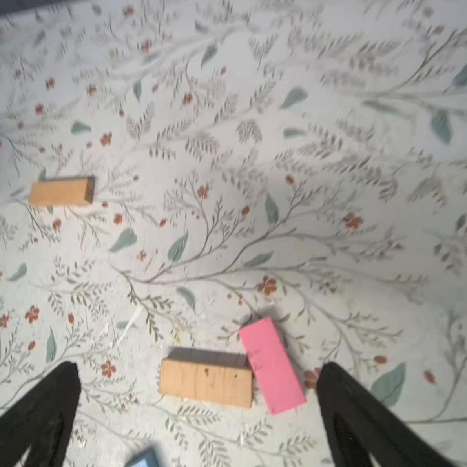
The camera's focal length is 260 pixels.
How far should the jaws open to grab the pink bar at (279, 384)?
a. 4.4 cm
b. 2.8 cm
b
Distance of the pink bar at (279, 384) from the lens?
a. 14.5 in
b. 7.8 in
b
